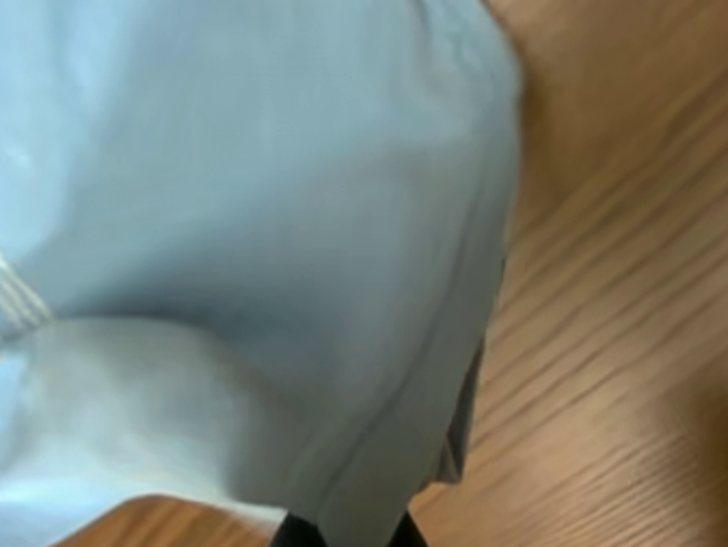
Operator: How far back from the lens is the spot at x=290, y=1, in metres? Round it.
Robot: Around 0.26 metres.
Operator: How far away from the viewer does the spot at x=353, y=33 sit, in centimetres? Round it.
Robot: Its depth is about 26 centimetres.
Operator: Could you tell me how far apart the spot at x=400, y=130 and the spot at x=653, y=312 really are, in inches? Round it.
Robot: ~5 inches
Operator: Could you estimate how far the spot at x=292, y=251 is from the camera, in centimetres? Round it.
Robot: Approximately 29 centimetres.
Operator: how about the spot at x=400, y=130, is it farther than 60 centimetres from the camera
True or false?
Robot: False
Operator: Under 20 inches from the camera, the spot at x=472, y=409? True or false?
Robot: True
